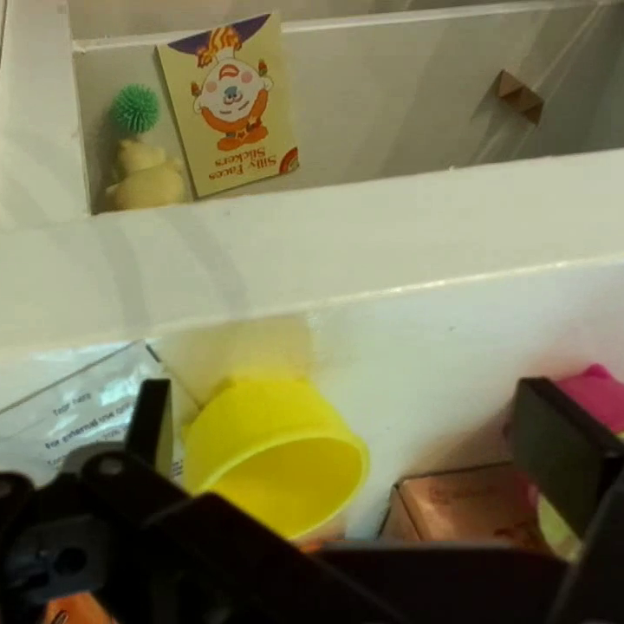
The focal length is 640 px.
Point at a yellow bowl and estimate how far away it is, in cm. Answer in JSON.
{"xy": [270, 425], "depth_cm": 19.2}
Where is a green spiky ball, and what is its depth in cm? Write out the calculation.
Location: (136, 109)
Edge pixels: (135, 84), (135, 133)
Size in the image = 133 - 84 = 49 px
Physical size ≈ 4.0 cm
Depth = focal length * physical size / size in the image = 640 * 4.0 / 49 = 52.2 cm
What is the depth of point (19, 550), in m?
0.10
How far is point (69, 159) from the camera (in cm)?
31.5
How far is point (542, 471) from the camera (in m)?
0.14
